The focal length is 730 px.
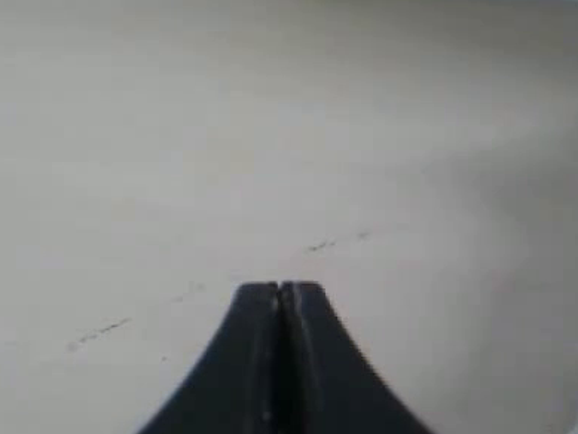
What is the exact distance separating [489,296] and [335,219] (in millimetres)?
91

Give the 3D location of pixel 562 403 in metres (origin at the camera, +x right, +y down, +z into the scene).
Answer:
(0.117, 0.079, 0.328)

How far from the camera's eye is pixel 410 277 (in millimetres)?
380

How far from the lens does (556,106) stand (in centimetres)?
51.1

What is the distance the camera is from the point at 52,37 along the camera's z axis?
1.812 feet

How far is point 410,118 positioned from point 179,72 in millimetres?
170

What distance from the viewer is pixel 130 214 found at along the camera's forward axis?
15.95 inches

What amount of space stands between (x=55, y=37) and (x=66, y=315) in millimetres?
284

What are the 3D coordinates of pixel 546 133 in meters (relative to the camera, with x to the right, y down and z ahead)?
(0.170, -0.056, 0.485)

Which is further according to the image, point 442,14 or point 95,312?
point 442,14

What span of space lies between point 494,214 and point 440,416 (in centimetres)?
14.1

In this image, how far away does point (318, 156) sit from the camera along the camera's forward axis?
453mm

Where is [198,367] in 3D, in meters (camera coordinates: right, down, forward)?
(-0.011, 0.018, 0.090)

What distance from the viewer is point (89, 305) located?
1.166 ft

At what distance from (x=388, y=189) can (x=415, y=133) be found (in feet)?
0.210

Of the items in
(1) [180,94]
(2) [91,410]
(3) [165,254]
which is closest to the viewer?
(2) [91,410]

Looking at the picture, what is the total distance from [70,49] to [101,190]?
17.3 centimetres

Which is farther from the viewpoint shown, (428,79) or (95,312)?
(428,79)

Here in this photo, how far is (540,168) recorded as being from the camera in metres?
0.455

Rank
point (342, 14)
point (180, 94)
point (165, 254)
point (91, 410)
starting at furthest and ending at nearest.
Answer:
point (342, 14), point (180, 94), point (165, 254), point (91, 410)

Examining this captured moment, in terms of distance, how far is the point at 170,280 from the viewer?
0.370m

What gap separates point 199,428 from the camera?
0.254 ft

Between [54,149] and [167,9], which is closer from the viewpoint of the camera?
[54,149]
